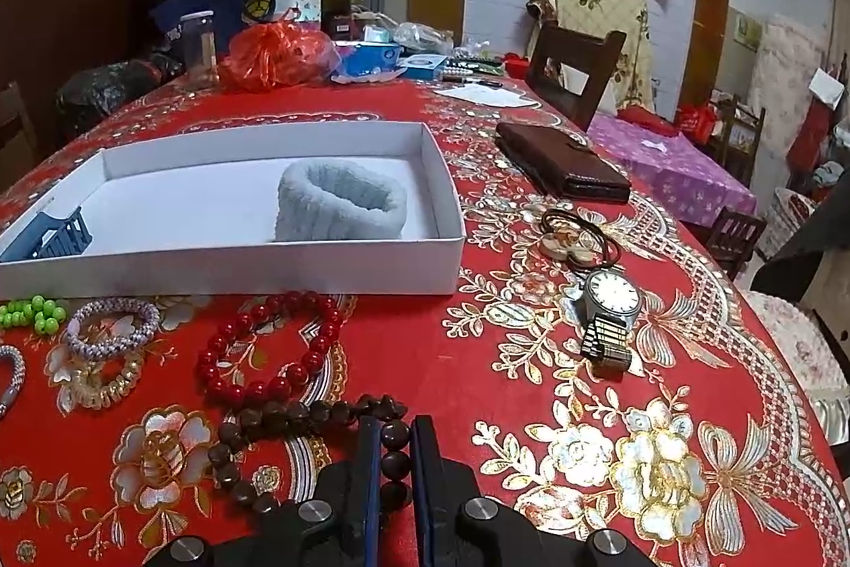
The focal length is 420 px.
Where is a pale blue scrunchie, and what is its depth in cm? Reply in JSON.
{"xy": [341, 203], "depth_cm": 18.9}
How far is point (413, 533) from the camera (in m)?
0.125
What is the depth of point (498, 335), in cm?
19.4
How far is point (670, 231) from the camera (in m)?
0.291
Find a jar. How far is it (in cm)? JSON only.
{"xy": [199, 48], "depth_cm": 67.1}
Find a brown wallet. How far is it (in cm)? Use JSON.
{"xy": [562, 158], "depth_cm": 33.9}
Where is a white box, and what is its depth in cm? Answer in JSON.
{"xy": [222, 268], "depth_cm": 19.6}
